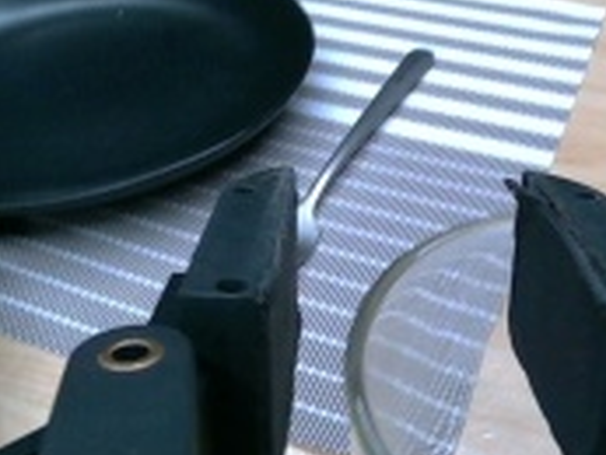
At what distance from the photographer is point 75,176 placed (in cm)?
29.8

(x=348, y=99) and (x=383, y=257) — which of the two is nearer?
(x=383, y=257)

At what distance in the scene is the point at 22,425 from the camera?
229 millimetres

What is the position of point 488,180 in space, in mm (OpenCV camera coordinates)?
(74, -19, 299)

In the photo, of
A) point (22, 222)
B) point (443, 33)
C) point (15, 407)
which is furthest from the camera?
point (443, 33)

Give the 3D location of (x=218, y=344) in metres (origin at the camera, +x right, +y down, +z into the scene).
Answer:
(-0.008, 0.011, 0.075)

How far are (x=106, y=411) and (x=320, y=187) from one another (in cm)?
23.5

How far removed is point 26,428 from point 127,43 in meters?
0.213

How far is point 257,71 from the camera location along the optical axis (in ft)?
1.134

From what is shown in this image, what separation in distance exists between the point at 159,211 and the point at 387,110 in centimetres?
10.8

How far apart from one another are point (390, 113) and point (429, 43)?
6.7 cm

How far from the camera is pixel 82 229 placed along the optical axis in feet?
0.955

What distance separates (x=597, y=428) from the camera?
0.258 feet

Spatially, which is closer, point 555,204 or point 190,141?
point 555,204

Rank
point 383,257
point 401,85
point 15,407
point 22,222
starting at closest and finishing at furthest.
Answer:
point 15,407, point 383,257, point 22,222, point 401,85

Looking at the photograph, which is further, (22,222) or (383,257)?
(22,222)

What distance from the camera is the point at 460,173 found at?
30.2 cm

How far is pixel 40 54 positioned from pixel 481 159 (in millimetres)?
220

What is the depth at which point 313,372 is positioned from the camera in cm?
23.5

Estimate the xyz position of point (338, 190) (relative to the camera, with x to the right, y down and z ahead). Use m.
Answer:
(0.014, -0.015, 0.300)

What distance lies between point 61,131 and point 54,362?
11.8 centimetres

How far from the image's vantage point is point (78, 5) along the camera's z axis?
0.406 m

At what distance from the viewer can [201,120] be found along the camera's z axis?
32.5 centimetres
